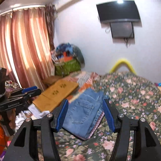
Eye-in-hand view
Q: If I'm looking through this camera, how far away is the striped pink cloth at (97, 122)? Tell me briefly.
A: Roughly 0.33 m.
Q: The spot at pixel (80, 32) — depth? Tell me briefly.
A: It's 1.46 m away.
Q: I want to know how far the spot at pixel (39, 111) is from the spot at pixel (61, 45). Tell me briefly.
A: Straight line: 1.55 m.
